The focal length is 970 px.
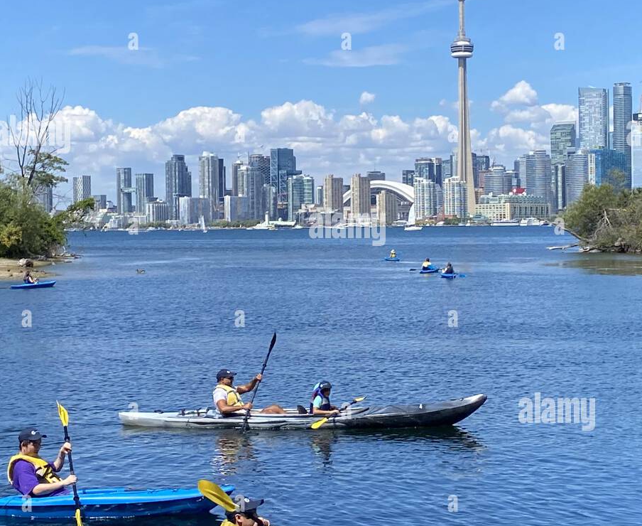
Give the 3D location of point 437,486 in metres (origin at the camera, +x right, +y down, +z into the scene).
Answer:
(2.55, 4.88, 21.22)

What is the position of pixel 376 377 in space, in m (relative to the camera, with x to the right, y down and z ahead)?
(1.98, 4.11, 34.88)

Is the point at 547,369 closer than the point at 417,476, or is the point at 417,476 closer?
the point at 417,476

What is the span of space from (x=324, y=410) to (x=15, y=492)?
8.84 meters

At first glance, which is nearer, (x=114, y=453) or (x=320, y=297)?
(x=114, y=453)

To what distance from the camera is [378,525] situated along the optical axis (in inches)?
731

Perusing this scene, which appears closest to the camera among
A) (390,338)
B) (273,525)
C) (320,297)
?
(273,525)

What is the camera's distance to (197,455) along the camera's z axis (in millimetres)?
24307

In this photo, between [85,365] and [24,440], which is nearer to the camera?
[24,440]

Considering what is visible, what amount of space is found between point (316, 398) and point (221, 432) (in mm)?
2735

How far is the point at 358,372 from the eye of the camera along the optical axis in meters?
36.0

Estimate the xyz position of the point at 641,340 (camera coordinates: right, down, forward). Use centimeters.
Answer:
(1457, 350, 4388)

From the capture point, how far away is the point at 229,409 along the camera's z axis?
26.5m

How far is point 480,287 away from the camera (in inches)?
3032

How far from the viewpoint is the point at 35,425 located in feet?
91.0

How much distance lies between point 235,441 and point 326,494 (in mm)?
5468

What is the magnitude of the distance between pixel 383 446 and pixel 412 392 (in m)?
7.07

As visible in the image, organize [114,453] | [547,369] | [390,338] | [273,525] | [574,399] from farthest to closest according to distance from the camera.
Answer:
[390,338] > [547,369] > [574,399] > [114,453] > [273,525]

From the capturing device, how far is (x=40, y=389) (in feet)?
109

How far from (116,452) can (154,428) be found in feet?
7.65

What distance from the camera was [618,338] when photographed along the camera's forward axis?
44591mm

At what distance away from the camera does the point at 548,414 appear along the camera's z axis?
28559 millimetres

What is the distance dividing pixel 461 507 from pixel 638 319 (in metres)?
34.3
